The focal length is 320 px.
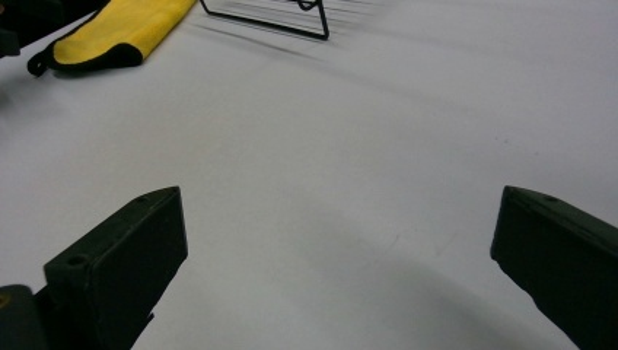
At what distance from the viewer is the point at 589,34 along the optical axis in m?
0.20

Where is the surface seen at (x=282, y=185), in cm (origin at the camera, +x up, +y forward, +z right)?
(-0.6, 18.3, -1.5)

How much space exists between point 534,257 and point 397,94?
152 millimetres

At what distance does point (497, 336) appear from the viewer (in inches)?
4.46

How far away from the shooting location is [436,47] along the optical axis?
0.23 metres

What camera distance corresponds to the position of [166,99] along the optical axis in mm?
279

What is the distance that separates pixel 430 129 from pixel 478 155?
0.102ft

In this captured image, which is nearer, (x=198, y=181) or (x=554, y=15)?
(x=198, y=181)

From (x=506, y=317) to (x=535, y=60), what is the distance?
0.17 m

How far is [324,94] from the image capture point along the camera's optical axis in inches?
9.01

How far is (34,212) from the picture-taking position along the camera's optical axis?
223mm

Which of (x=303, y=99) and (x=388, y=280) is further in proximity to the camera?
(x=303, y=99)

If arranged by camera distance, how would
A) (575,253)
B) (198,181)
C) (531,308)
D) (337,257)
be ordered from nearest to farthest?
(575,253) < (531,308) < (337,257) < (198,181)

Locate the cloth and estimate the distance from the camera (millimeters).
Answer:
(117, 28), 379 millimeters

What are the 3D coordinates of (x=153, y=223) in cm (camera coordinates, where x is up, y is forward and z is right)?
(-1.2, 7.5, -3.7)

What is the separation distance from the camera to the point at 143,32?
0.35 m

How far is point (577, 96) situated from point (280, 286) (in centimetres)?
18.9

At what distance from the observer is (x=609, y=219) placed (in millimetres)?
129
